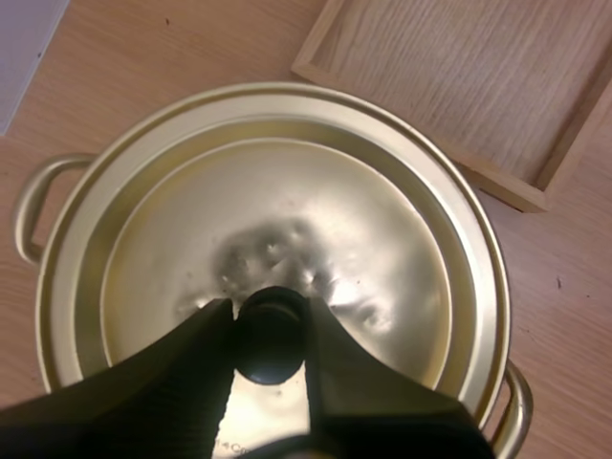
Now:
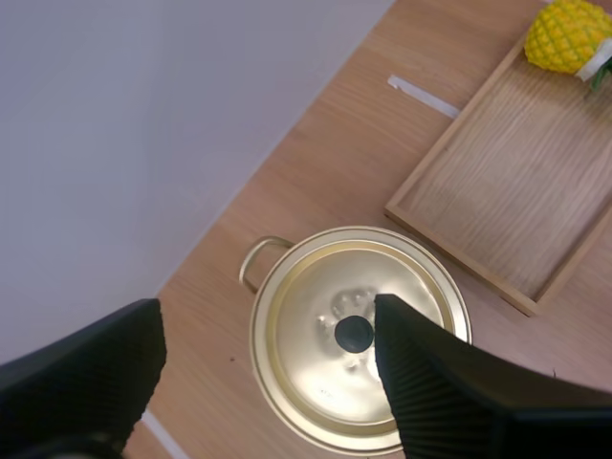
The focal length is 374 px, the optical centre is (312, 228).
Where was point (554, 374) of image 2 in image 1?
[558, 284]
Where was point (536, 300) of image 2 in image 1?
[542, 187]
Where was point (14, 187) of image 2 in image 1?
out of view
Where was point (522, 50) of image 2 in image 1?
out of view
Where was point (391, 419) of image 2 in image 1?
hidden
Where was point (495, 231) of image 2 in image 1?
[471, 88]
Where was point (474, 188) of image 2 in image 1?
[433, 18]
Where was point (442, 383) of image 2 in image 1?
on the gripper
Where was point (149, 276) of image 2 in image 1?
out of view
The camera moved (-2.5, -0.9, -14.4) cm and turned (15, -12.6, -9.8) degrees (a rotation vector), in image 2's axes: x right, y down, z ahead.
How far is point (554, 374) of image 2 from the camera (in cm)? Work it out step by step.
Same point in image 1: (558, 284)
Lens distortion: small
Without the rotation = (558, 284) rotated by (-15, 12.6, 9.8) degrees = (708, 481)
Shift in x = 708 − 554 = 154 px
Pixels from centre = 708 − 312 = 396 px
Depth = (focal length × move right − pixels from centre × move ahead) ÷ shift = (374 × (-2.5) − 396 × (-14.4)) ÷ 154 = (-935 − (-5702.4)) ÷ 154 = 4767.4 ÷ 154 = 31.0 cm
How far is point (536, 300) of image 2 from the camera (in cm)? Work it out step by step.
Same point in image 1: (542, 187)
Lens distortion: small
Without the rotation = (542, 187) rotated by (-15, 12.6, 9.8) degrees = (678, 344)
Shift in x = 678 − 536 = 142 px
Pixels from centre = 678 − 312 = 366 px
Depth = (focal length × move right − pixels from centre × move ahead) ÷ shift = (374 × (-2.5) − 366 × (-14.4)) ÷ 142 = (-935 − (-5270.4)) ÷ 142 = 4335.4 ÷ 142 = 30.5 cm
